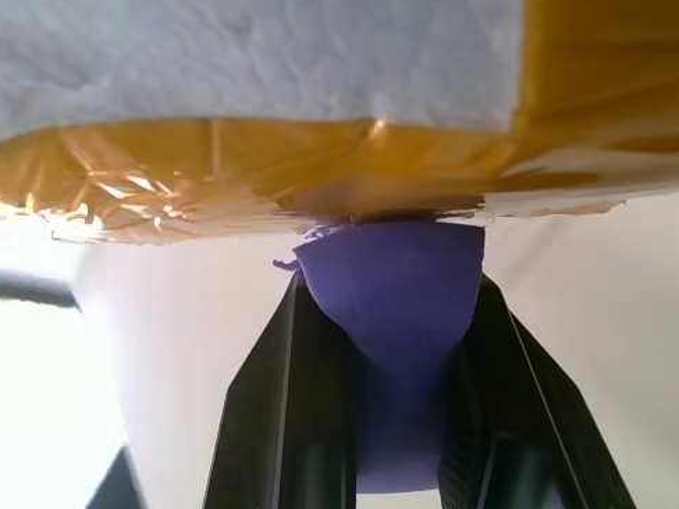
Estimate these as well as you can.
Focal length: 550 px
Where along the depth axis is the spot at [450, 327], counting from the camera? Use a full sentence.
The picture puts the spot at [450, 327] at a depth of 6.6 centimeters.
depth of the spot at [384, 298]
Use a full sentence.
The camera sees the spot at [384, 298] at a depth of 6.4 centimeters.
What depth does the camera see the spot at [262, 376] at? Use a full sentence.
The range from the camera to the spot at [262, 376] is 6.4 centimeters.
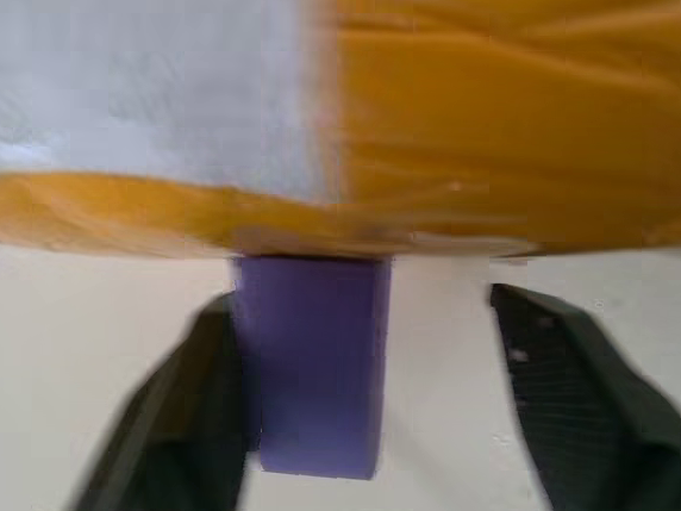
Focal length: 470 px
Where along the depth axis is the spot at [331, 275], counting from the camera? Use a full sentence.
The picture puts the spot at [331, 275] at a depth of 7.3 centimeters.
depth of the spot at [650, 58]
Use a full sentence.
The camera sees the spot at [650, 58] at a depth of 5.5 centimeters.
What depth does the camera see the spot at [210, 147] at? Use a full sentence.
The range from the camera to the spot at [210, 147] is 5.9 centimeters.
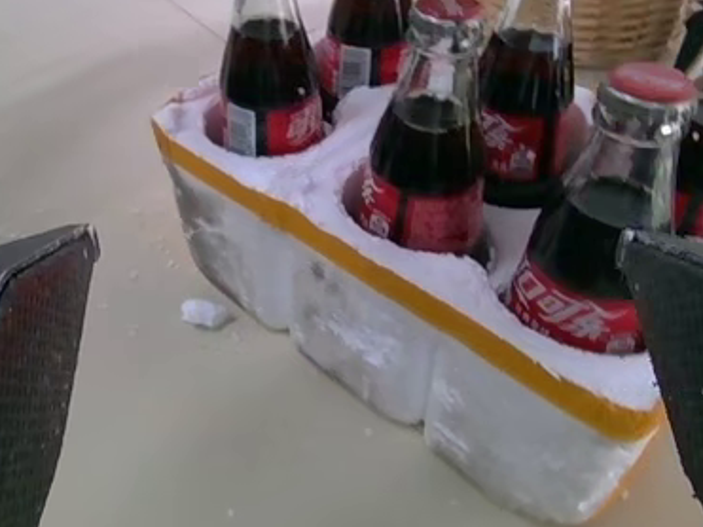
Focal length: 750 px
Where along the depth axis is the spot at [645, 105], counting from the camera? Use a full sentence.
The picture puts the spot at [645, 105] at a depth of 22.4 centimeters.
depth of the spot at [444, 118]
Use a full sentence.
The camera sees the spot at [444, 118] at a depth of 27.8 centimeters.
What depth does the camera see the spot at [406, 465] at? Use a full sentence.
The range from the camera to the spot at [406, 465] is 34.4 centimeters.
